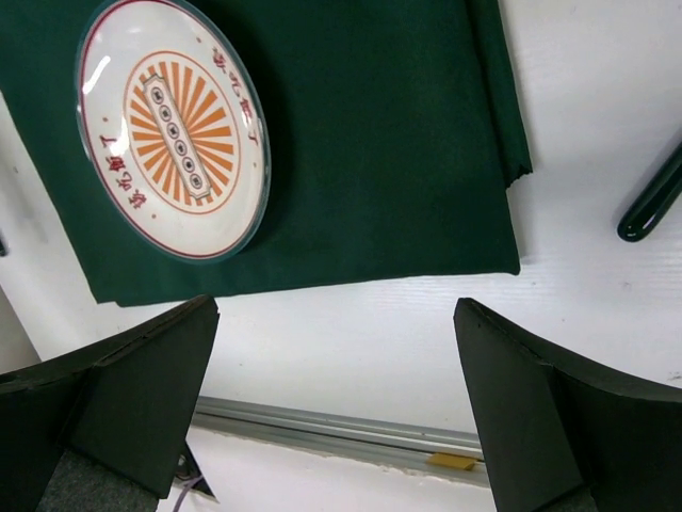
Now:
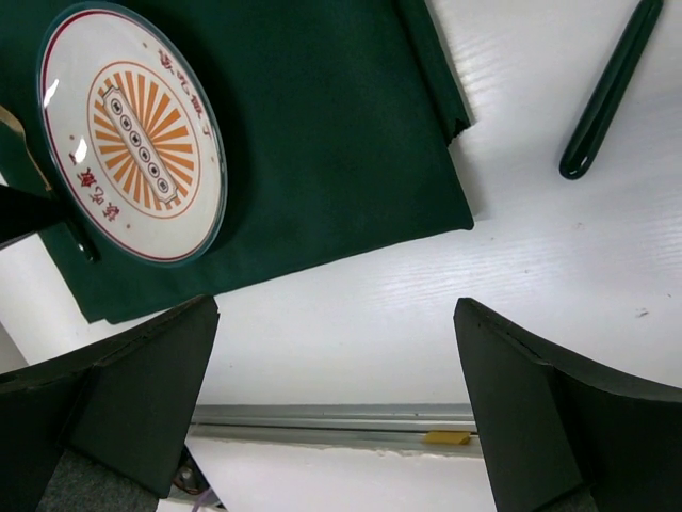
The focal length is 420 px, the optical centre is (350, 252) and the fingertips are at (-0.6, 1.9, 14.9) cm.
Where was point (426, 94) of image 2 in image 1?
[493, 136]
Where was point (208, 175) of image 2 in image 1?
[248, 179]
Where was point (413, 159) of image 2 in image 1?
[468, 197]
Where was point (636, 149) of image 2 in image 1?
out of view
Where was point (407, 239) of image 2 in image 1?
[448, 273]
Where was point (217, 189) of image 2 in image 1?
[257, 195]
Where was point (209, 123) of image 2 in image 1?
[257, 128]
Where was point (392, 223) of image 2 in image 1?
[435, 255]
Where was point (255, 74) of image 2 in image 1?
[312, 86]
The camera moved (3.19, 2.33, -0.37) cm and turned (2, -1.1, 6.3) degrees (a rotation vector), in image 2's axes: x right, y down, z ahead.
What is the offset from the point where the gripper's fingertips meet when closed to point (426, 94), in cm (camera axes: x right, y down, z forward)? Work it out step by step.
Match in image 1: (493, 136)
Lens distortion: small
With the camera's turn undone = (493, 136) rotated by (-2, 1.1, -6.3) degrees = (488, 136)
Disparity in x = 488 - 426 = 62 px
Pixels from centre = 488 - 350 = 138 px
Depth = (focal length * move right - pixels from centre * move ahead) / disparity = (420 * 3.19 - 138 * (-0.37)) / 62 = (1339.8 - (-51.06)) / 62 = 1390.86 / 62 = 22.4 cm
Right of the camera = (x - centre x) * depth / focal length = (426 - 350) * 22.4 / 420 = 4.1 cm
Down from the camera = (y - centre y) * depth / focal length = (94 - 252) * 22.4 / 420 = -8.4 cm
From the fingertips = (right, down, depth) - fingertips = (4.1, -8.4, 22.4) - (-0.6, 1.9, 14.9) = (4.7, -10.3, 7.5) cm
Would closing now pinch that exact spot? no
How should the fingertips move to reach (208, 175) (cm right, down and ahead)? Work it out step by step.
Match in image 1: (248, 179)
Lens distortion: small
With the camera's turn undone = (248, 179) rotated by (-2, 1.1, -6.3) degrees = (250, 205)
Disparity in x = 250 - 208 = 42 px
Pixels from centre = 250 - 350 = -100 px
Depth = (focal length * move right - pixels from centre * move ahead) / disparity = (420 * 3.19 - (-100) * (-0.37)) / 42 = (1339.8 - 37) / 42 = 1302.8 / 42 = 31.0 cm
Right of the camera ≈ -10.6 cm
Down from the camera ≈ -5.8 cm
From the fingertips = (right, down, depth) - fingertips = (-10.6, -5.8, 31.0) - (-0.6, 1.9, 14.9) = (-10.0, -7.7, 16.1) cm
Would closing now pinch that exact spot? no
